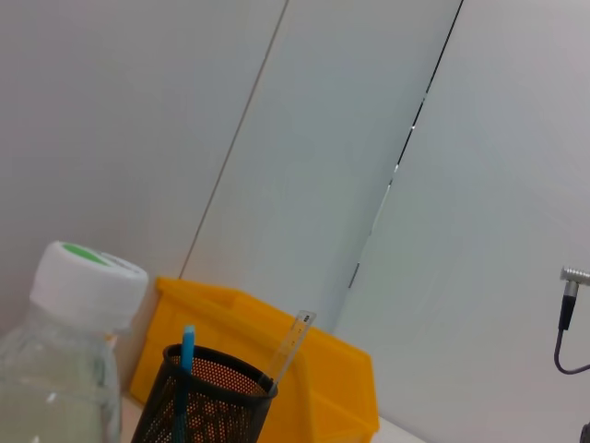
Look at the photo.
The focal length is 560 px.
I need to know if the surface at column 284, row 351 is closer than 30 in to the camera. Yes
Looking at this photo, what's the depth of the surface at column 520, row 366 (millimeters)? Somewhere near 783 mm.
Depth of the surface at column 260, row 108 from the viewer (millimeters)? Approximately 598 mm.
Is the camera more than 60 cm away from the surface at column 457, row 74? Yes
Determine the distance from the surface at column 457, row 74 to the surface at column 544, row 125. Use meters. The distance is about 0.161 m.
